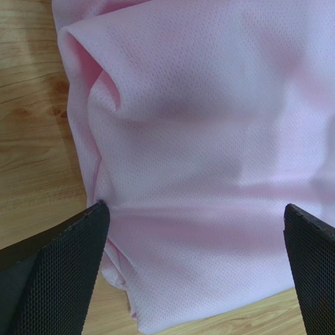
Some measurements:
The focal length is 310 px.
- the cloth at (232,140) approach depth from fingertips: 2.8 centimeters
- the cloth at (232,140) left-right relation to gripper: right
